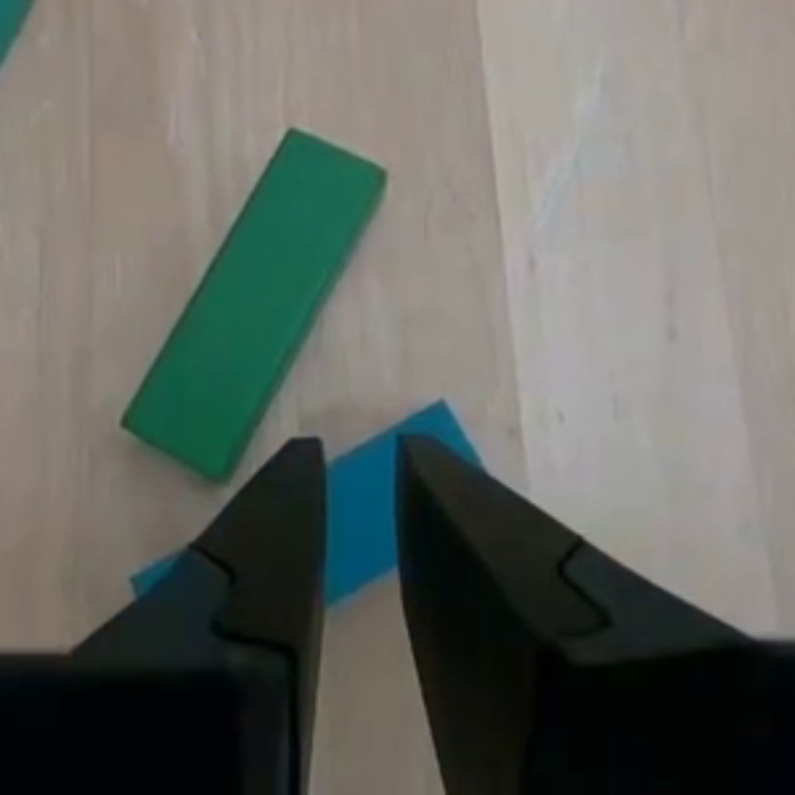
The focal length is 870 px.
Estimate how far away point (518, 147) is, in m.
0.196
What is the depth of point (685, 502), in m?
0.177
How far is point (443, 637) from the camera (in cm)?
8.2
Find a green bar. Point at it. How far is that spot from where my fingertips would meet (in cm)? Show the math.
Where the fingertips would meet: pixel (356, 471), depth ≈ 10.9 cm
Green bar: pixel (231, 345), depth ≈ 17.8 cm
Forward = object depth - fingertip depth = 17.8 - 10.9 = 6.9 cm
Right of the fingertips ≈ -1.9 cm
Down from the fingertips ≈ -1.4 cm
Total distance = √(forward² + right² + down²) = √(6.9² + (-1.9)² + (-1.4)²) = 7.3 cm
